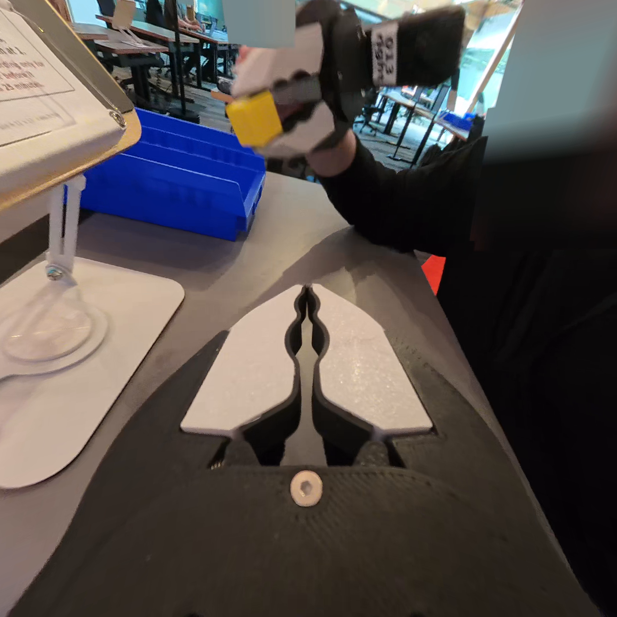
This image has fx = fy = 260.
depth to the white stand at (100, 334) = 25.7 centimetres
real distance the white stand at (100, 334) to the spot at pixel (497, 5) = 776.1 centimetres
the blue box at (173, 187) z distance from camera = 35.7 centimetres
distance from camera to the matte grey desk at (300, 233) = 49.5 centimetres
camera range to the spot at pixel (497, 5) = 457.9 centimetres
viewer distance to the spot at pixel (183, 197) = 37.0 centimetres
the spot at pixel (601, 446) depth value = 21.5 centimetres
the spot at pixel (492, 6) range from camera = 461.9 centimetres
